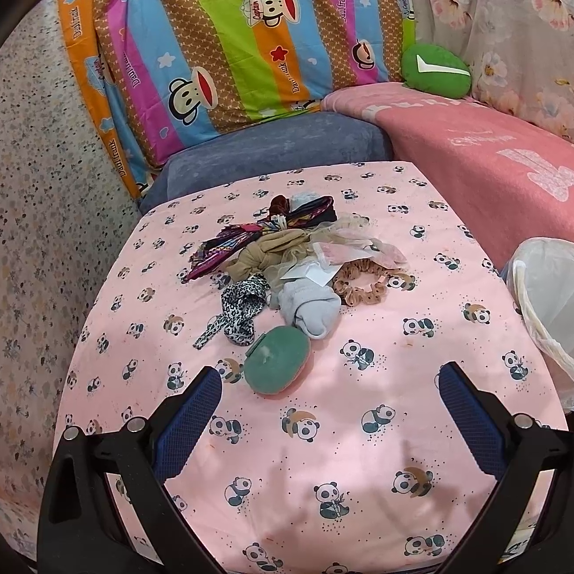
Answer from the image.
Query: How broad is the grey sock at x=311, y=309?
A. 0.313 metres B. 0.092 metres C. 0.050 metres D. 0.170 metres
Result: C
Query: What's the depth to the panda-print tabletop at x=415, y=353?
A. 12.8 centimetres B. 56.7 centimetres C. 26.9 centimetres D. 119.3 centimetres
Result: C
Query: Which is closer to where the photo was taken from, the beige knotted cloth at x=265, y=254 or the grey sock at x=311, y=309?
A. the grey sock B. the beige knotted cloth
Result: A
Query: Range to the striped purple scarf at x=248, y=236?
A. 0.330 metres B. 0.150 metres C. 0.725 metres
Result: A
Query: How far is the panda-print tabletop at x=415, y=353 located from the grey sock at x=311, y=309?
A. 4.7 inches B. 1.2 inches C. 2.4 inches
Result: A
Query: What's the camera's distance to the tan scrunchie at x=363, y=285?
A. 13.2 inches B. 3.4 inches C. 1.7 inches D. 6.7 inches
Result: A
